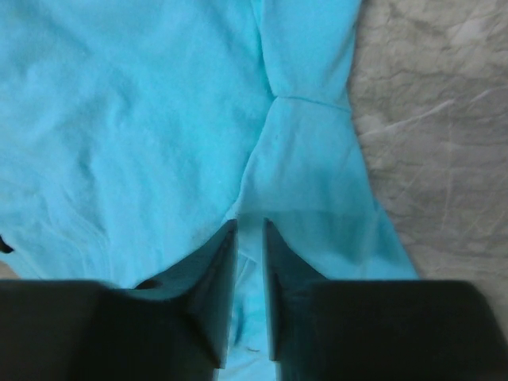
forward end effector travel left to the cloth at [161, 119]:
5.1 centimetres
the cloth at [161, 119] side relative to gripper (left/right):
left
